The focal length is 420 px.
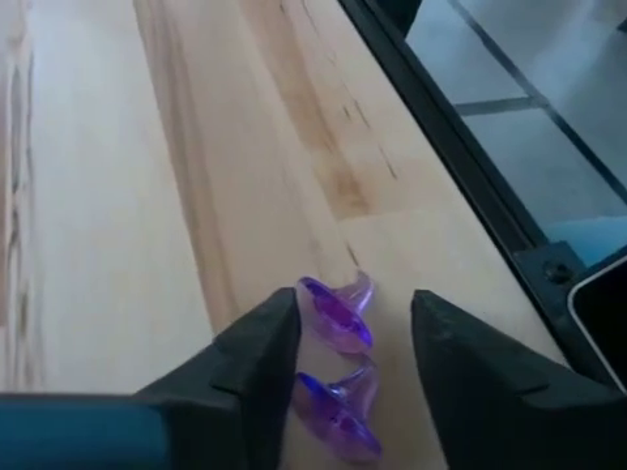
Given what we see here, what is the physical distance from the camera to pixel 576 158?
1.620 m

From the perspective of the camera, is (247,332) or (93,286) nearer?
(247,332)

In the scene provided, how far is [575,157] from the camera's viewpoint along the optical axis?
162.2 cm

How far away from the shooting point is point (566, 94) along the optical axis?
185.0cm

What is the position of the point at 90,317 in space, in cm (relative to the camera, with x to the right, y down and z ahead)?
(-5.3, 2.0, 10.2)

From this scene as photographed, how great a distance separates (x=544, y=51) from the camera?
2.005 meters

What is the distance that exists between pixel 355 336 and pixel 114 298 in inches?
2.42

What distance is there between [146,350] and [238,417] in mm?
55

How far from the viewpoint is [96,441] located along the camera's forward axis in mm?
36

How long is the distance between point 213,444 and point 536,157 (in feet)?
5.784

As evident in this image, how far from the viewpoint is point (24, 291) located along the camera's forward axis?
4.02 inches

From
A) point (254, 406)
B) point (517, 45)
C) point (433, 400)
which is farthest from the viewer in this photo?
point (517, 45)

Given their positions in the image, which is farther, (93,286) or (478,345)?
(93,286)

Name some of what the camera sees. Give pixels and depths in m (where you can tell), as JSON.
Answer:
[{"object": "purple trinket", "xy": [336, 313], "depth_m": 0.111}, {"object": "wooden counter", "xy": [94, 196]}]

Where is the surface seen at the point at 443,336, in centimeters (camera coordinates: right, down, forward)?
(2.6, 2.0, 8.2)

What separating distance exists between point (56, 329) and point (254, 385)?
0.207 ft

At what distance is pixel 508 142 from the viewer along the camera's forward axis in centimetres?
157.3

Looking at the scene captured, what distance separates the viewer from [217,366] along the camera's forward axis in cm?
6.6
